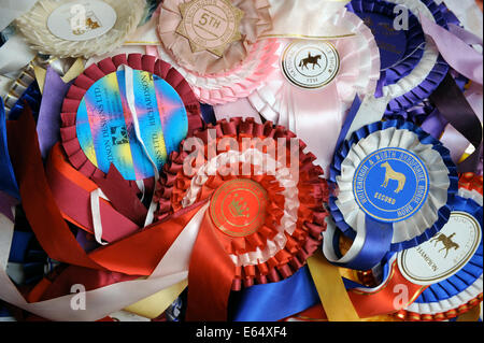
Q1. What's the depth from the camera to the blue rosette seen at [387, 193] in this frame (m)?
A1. 0.593 m

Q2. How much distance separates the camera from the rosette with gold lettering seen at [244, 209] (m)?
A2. 0.570 m

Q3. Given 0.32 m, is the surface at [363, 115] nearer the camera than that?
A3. no

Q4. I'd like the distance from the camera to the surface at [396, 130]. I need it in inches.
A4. 23.5 in

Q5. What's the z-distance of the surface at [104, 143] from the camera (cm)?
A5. 56.2 cm

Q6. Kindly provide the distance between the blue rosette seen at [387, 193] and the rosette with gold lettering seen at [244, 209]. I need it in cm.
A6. 11.9 cm

